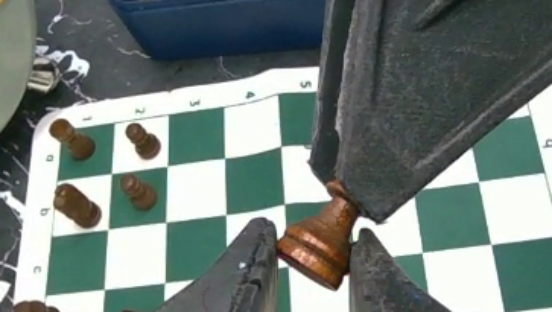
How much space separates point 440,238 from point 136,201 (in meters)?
0.178

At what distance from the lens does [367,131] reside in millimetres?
119

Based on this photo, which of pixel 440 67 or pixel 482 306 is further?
pixel 482 306

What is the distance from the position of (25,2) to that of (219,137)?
0.137m

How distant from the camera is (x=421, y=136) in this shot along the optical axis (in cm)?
11.9

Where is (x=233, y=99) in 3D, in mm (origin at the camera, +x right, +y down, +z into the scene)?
(-26, -36, 424)

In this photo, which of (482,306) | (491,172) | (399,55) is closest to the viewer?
(399,55)

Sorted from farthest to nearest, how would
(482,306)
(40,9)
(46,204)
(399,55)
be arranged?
1. (40,9)
2. (46,204)
3. (482,306)
4. (399,55)

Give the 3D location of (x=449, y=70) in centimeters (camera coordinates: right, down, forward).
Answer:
(3.2, -1.6, 11.9)

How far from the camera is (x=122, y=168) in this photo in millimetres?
421

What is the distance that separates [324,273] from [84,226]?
303mm

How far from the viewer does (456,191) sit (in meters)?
0.364

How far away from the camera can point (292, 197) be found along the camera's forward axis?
1.261 ft

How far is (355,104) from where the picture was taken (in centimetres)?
11.9

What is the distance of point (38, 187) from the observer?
1.406ft

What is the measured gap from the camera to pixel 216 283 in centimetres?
10.6

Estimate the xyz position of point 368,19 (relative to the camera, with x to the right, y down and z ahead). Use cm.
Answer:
(1.7, -2.4, 11.7)

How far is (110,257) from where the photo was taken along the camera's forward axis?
0.396 metres

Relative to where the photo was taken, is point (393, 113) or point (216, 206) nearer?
point (393, 113)

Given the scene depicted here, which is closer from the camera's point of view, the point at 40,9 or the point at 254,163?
the point at 254,163

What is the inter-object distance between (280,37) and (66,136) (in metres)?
0.145

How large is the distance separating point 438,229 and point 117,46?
0.256 m

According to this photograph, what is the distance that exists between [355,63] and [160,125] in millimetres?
322
